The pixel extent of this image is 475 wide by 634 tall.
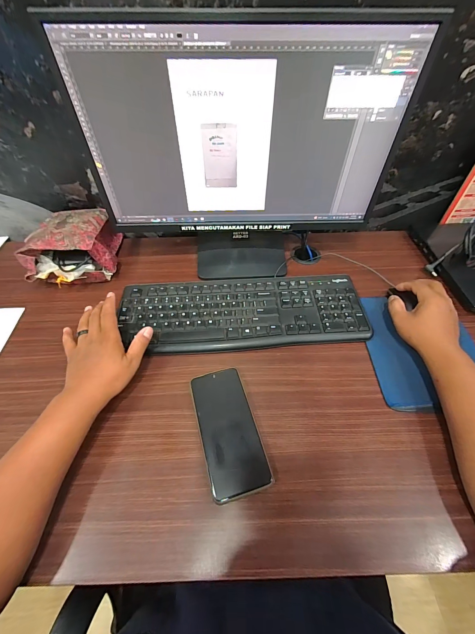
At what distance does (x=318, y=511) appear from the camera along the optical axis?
0.314 m

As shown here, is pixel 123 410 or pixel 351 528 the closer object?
pixel 351 528

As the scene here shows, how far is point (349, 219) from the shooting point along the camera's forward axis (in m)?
0.526

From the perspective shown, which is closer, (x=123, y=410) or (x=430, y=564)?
(x=430, y=564)

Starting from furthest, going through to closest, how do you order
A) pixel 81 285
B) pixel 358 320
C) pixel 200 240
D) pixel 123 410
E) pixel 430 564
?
pixel 200 240 > pixel 81 285 > pixel 358 320 > pixel 123 410 > pixel 430 564

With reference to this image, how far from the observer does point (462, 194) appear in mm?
579

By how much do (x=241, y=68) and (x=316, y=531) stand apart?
1.903 ft

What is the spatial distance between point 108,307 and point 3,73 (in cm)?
40.7

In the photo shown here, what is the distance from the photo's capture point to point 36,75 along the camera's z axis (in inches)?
16.84

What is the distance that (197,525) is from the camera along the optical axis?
0.306 meters

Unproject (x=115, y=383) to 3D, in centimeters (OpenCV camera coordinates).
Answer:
(-16.6, 9.1, 36.5)

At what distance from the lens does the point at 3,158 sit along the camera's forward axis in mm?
521

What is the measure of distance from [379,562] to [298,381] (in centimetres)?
21.3

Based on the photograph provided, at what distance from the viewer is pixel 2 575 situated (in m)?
0.250

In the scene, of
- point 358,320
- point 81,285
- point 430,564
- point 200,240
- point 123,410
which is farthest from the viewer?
point 200,240

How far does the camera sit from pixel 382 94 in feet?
1.242

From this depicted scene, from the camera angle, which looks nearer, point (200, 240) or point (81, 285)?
point (81, 285)

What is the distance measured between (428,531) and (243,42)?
62.2 cm

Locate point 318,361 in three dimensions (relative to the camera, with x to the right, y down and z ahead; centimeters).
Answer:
(13.0, 7.0, 42.9)

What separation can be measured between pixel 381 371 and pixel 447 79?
501mm

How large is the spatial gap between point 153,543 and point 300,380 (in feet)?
0.885

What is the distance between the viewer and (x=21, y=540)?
26.5 centimetres

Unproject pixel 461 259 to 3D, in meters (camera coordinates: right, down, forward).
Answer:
(0.459, -0.117, 0.548)
